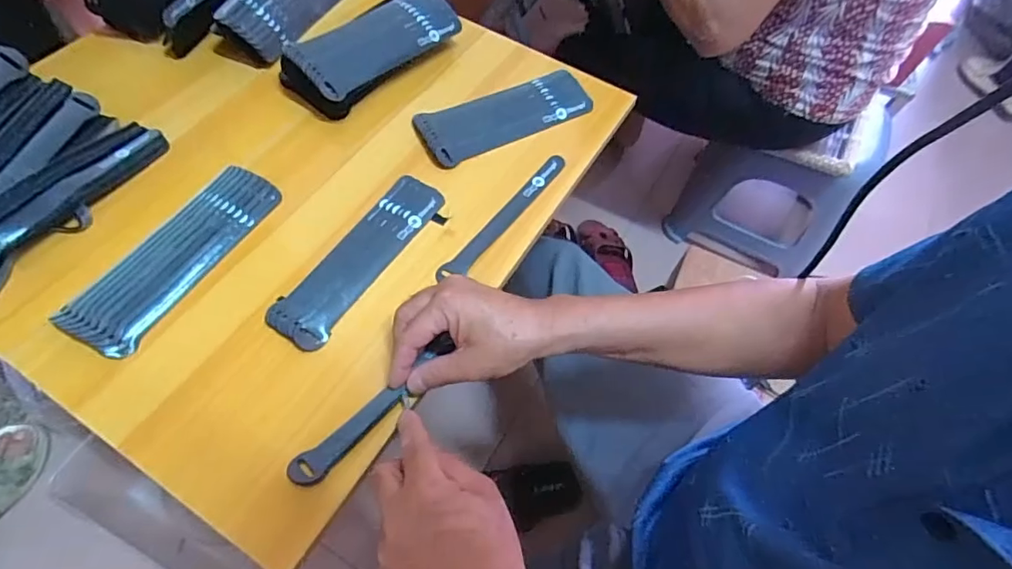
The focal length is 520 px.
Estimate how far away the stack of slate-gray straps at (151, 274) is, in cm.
46.7
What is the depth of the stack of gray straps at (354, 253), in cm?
48.9
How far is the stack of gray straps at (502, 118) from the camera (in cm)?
58.8
